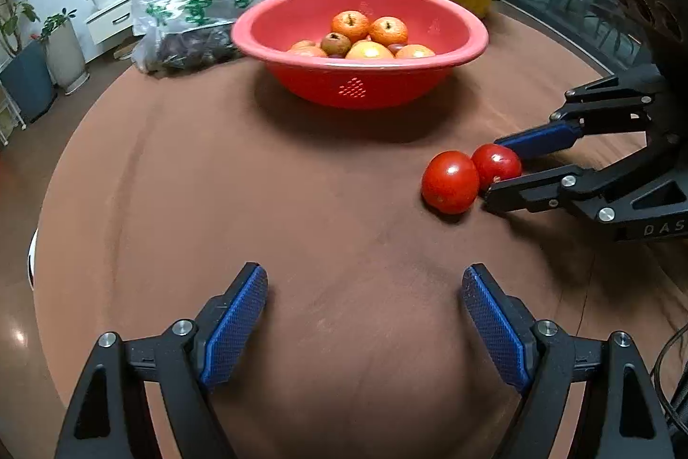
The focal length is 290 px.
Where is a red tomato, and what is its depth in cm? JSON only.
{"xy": [450, 178], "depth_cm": 14.0}
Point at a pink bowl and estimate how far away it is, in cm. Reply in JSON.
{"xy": [268, 28], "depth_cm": 21.6}
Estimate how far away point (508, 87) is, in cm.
24.1
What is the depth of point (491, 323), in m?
0.086
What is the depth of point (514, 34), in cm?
34.0
